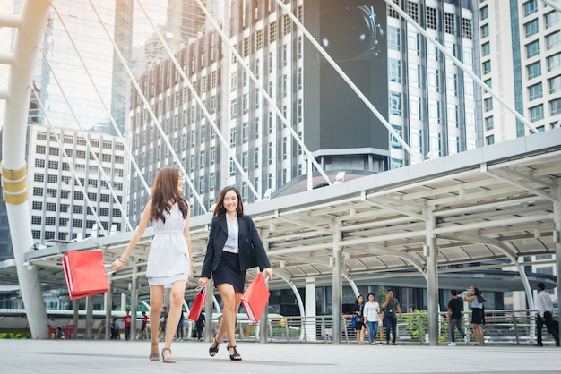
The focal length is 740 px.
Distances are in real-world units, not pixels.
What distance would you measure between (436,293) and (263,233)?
6.76m

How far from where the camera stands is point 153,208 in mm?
6867

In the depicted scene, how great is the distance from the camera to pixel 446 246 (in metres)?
22.4

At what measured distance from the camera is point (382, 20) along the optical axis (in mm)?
61062

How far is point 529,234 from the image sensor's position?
1981 centimetres

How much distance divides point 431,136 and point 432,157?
155 feet

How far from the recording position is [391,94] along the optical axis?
60.8 meters

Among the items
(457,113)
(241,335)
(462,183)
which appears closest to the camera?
(462,183)

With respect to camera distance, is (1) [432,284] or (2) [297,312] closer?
(1) [432,284]

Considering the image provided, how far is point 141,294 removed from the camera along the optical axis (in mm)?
57719

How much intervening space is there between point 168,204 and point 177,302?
912mm

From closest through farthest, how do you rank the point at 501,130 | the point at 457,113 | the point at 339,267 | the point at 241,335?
1. the point at 339,267
2. the point at 241,335
3. the point at 457,113
4. the point at 501,130

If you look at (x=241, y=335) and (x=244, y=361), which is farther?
(x=241, y=335)

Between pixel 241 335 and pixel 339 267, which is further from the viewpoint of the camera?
pixel 241 335

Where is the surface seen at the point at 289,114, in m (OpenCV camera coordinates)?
(0.82, -6.30, 64.50)

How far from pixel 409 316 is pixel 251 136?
4919cm

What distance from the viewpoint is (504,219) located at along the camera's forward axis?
57.6 ft

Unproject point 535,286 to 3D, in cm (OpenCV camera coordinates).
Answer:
(1988, 779, 5762)

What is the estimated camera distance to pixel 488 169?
1404 cm

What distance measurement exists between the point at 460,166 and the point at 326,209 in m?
5.88

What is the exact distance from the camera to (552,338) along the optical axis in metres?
18.2

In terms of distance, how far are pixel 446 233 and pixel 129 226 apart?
12422 millimetres

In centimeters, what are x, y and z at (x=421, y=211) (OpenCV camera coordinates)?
(356, 62, 1866)
